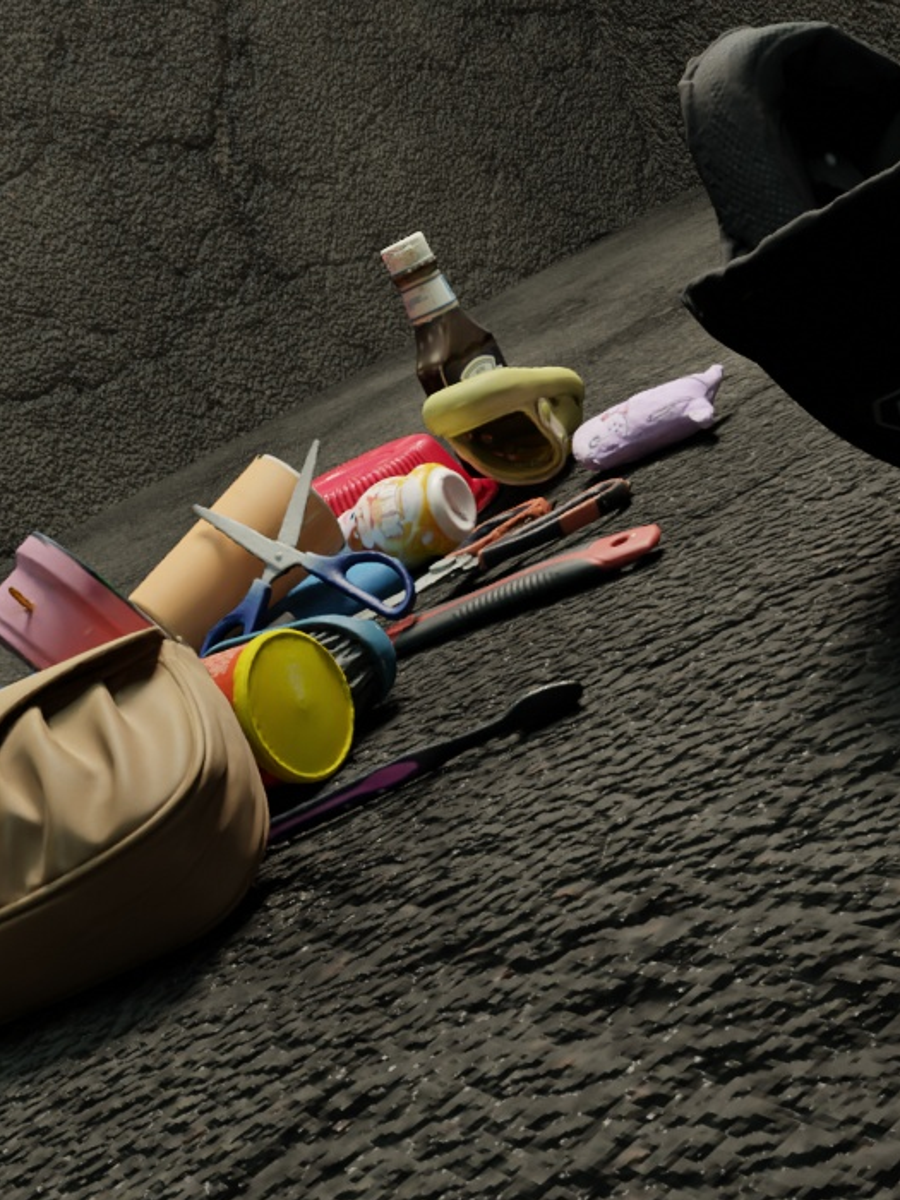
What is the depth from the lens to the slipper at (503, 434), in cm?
113.0
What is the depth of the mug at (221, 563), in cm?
95.9
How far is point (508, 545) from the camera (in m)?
0.933
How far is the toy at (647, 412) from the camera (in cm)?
103.2
